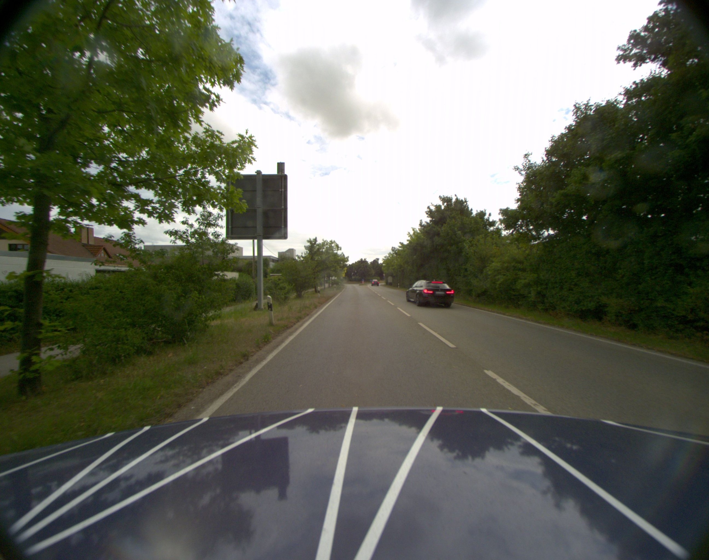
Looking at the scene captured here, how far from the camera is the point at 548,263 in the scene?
10.2m

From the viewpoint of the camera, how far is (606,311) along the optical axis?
7.97 metres

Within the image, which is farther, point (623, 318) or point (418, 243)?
point (418, 243)

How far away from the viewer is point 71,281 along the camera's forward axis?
8862 millimetres

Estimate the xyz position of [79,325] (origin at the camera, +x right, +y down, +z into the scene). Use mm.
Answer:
(-4198, 652, 3783)

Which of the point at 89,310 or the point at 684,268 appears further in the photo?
the point at 684,268

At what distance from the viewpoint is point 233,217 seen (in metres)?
5.51

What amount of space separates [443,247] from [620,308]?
1308cm

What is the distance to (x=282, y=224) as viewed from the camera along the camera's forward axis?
13.5 meters

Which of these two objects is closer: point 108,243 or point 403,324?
point 108,243

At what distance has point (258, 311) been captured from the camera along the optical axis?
12.6 m

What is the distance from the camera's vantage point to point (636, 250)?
745 centimetres

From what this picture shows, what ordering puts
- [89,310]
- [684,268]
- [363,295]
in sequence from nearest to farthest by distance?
[89,310]
[684,268]
[363,295]

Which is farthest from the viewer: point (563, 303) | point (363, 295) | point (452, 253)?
point (363, 295)

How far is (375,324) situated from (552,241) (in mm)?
7809

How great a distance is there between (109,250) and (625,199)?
12871mm

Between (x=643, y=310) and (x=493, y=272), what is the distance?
5.96m

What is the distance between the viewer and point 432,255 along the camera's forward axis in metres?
25.4

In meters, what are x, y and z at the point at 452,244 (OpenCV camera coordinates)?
(7.33, -2.93, 18.94)

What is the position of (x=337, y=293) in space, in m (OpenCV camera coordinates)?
(-2.07, 1.23, 28.95)

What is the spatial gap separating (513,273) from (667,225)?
233 inches

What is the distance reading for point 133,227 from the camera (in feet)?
14.2

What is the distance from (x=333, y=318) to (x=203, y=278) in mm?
5542
